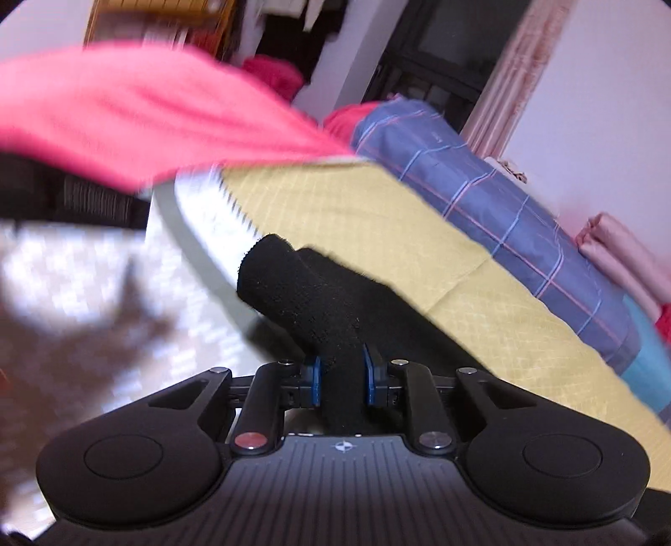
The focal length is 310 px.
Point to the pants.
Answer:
[302, 289]

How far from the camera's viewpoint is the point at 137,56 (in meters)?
0.32

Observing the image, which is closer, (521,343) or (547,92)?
(521,343)

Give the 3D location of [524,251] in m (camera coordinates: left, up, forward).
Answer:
(-0.468, 0.060, 0.713)

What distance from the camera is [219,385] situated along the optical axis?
8.0cm

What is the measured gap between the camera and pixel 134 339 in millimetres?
148

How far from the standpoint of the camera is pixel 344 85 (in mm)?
1625

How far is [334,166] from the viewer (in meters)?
0.40

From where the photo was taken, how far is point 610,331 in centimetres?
59.7

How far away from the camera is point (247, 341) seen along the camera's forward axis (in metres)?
0.18

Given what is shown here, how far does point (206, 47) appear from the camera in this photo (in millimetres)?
1190

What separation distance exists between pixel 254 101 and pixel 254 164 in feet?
0.58

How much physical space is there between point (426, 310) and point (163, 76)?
435 millimetres

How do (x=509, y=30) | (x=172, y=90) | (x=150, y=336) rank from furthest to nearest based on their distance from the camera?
(x=509, y=30)
(x=172, y=90)
(x=150, y=336)

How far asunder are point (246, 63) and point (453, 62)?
1236 mm

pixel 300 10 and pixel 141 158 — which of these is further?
pixel 300 10

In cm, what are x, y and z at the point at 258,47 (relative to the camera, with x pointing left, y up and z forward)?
(55.6, 148.5, 160.8)

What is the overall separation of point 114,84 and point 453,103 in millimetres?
1722
